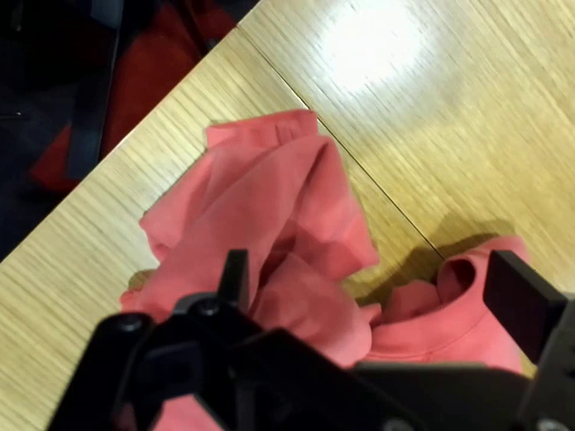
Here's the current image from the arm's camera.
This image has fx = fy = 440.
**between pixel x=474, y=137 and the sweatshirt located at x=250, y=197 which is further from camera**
pixel x=474, y=137

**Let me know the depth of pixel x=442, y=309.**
34.6 cm

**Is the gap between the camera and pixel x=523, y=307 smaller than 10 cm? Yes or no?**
no

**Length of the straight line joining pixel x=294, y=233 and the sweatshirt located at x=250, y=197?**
5.7 cm

